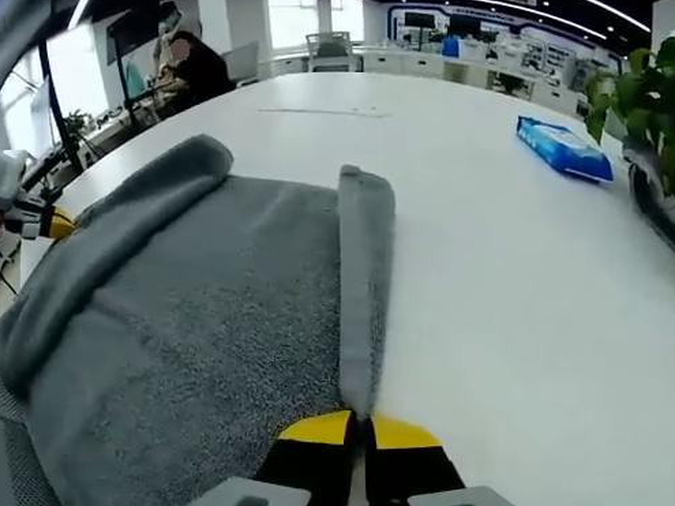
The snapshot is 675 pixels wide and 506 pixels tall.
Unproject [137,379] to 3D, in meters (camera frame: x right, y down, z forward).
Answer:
(-0.107, 0.063, 0.113)

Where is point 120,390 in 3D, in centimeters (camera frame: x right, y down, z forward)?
(-11.8, 7.0, 10.8)

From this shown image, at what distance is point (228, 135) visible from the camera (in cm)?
44.3

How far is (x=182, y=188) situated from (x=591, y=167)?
0.503m

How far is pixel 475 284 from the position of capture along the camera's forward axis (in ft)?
0.544

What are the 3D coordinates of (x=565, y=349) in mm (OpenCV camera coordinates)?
(133, 54, 121)

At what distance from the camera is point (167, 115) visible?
1.664m

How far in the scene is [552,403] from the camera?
3.98 inches

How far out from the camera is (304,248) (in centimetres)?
17.9

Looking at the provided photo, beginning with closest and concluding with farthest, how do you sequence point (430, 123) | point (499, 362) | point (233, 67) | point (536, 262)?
point (499, 362)
point (536, 262)
point (430, 123)
point (233, 67)

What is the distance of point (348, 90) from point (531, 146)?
1.544ft

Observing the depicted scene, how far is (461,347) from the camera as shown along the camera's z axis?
13.5cm

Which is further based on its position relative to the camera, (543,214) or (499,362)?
(543,214)

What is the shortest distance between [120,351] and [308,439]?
128 mm

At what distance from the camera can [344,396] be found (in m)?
0.107

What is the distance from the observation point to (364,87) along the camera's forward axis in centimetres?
66.7

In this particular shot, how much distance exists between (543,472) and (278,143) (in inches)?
16.79

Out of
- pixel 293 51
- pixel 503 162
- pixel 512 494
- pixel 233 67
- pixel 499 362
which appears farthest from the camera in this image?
pixel 293 51

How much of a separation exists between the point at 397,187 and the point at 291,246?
0.128 meters

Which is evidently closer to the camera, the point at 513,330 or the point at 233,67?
the point at 513,330

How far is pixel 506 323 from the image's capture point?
0.464 ft

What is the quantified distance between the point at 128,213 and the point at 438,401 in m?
0.306
